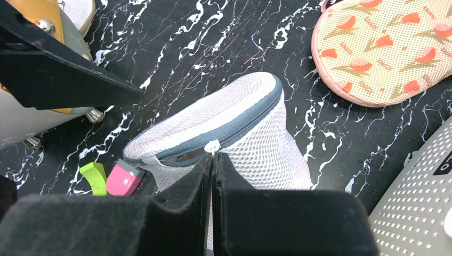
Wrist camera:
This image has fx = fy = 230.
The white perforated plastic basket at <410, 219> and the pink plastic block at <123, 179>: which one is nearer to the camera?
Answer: It's the white perforated plastic basket.
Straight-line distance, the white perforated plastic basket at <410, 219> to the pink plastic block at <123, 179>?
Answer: 35.5 centimeters
